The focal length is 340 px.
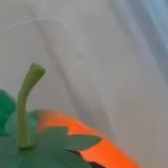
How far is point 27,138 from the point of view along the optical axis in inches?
3.96

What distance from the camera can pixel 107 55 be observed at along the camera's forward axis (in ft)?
0.644

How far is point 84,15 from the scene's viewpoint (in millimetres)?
200

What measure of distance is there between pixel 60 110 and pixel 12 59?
3.8cm

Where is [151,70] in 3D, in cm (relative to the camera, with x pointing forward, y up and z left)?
(20.0, 0.7, -3.5)

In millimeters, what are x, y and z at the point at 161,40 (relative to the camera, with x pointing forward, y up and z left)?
(196, 22, -39)

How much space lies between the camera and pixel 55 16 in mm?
196

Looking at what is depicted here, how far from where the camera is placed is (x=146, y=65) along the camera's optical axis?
7.86 inches

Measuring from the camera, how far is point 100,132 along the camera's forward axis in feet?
0.605

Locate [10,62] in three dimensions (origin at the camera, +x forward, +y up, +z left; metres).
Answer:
(0.183, 0.012, 0.040)

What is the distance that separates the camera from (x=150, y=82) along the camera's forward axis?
7.86 inches

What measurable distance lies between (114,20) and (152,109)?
5.4 cm

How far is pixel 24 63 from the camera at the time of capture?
0.185 meters

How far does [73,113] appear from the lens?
7.17 inches

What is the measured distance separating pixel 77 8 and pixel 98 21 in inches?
0.54
